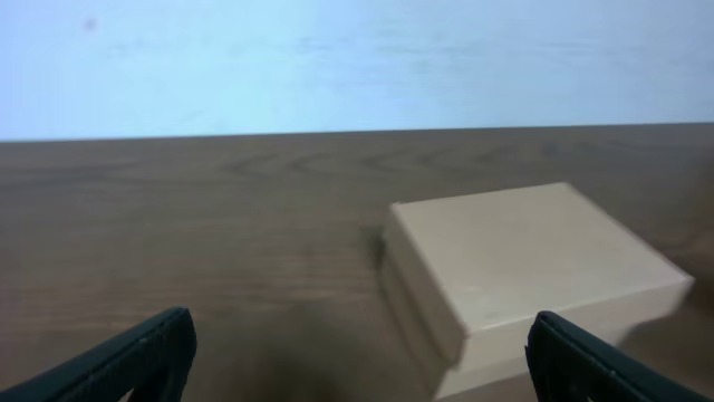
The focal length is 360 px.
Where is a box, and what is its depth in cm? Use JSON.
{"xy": [499, 256], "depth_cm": 27.6}
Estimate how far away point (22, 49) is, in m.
0.468
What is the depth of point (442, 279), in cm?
25.3
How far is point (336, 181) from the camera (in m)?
0.514
